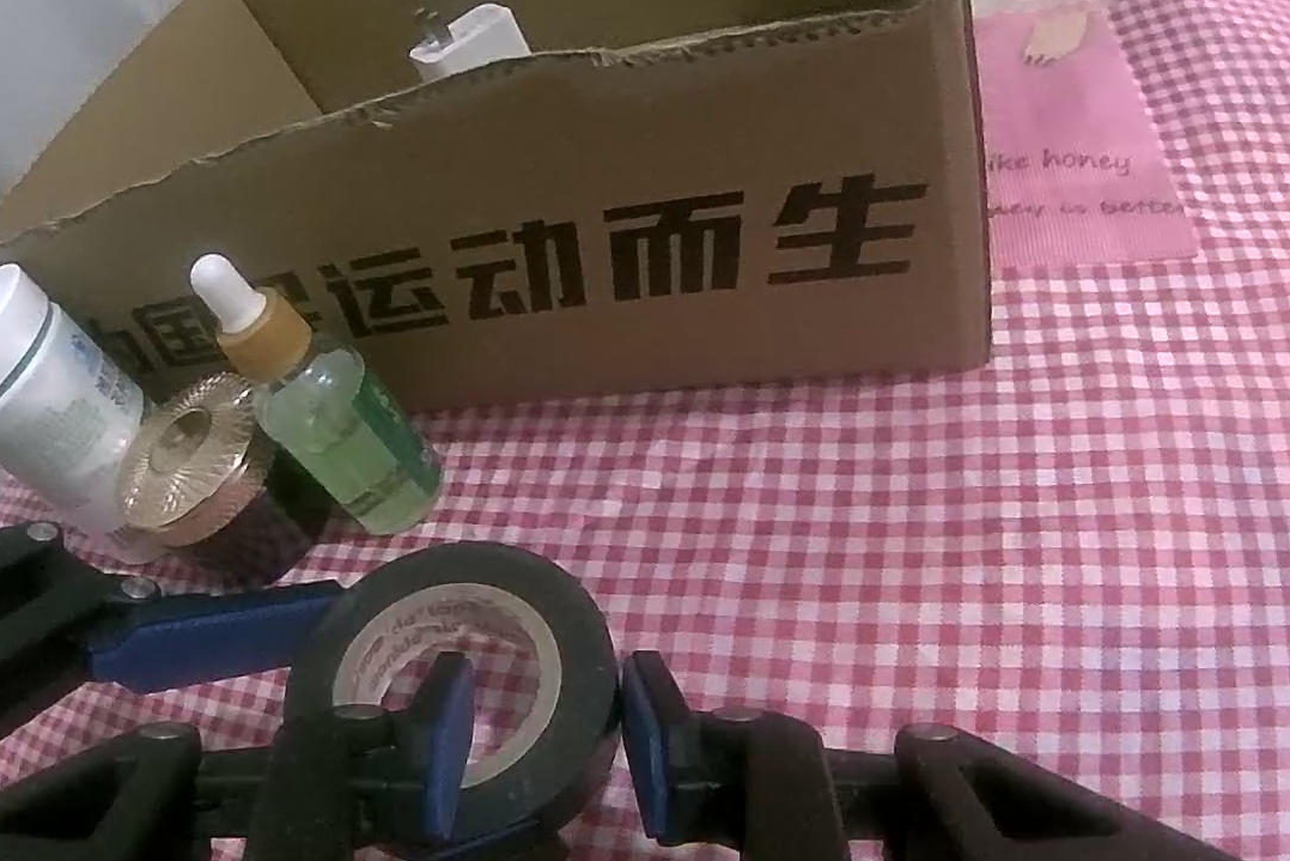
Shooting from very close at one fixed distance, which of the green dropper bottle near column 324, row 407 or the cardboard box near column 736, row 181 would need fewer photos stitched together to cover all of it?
the green dropper bottle

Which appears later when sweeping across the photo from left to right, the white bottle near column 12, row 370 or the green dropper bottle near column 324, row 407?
the green dropper bottle

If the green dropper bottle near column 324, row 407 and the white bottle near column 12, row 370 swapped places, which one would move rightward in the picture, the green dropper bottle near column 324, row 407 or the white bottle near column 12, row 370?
the white bottle

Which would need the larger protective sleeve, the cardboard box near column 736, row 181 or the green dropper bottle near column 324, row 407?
the cardboard box

